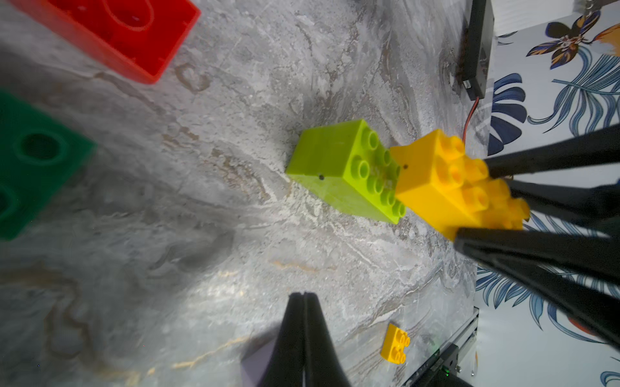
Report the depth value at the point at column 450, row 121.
332 mm
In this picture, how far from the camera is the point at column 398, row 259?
245 mm
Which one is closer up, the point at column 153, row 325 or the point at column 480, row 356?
The point at column 153, row 325
